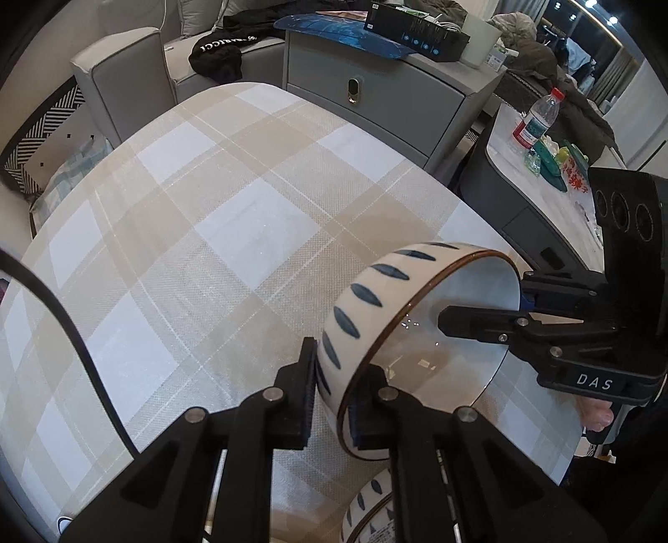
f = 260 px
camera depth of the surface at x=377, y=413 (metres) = 0.072
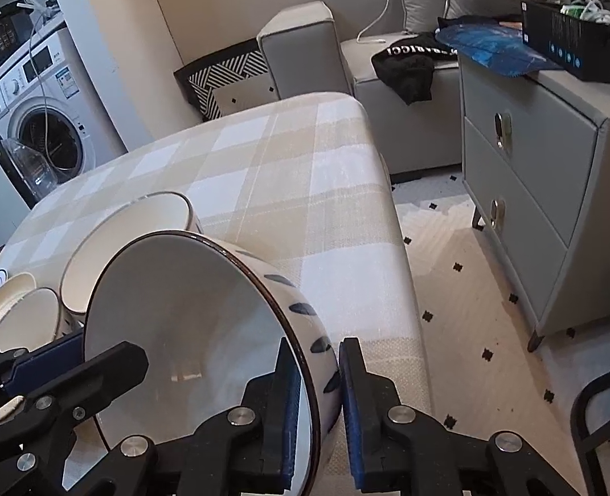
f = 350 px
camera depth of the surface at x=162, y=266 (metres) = 0.142
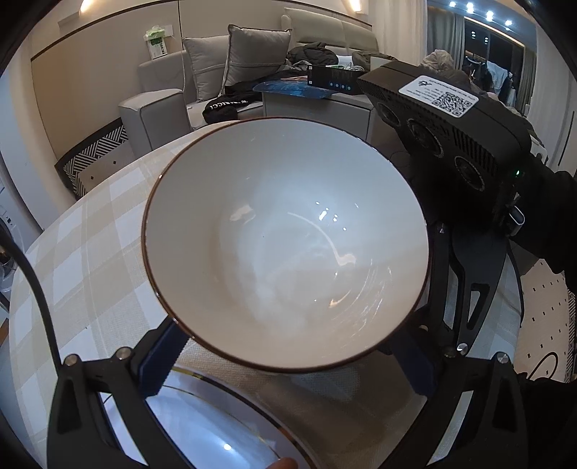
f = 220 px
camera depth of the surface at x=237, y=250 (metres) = 0.132
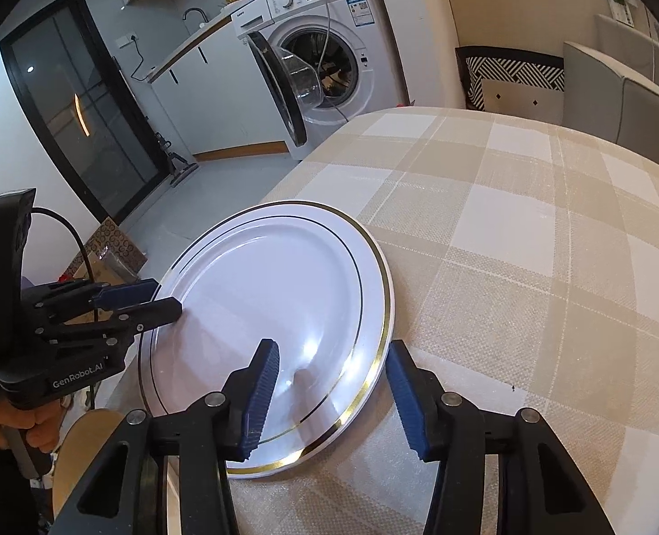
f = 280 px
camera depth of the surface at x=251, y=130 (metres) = 1.400
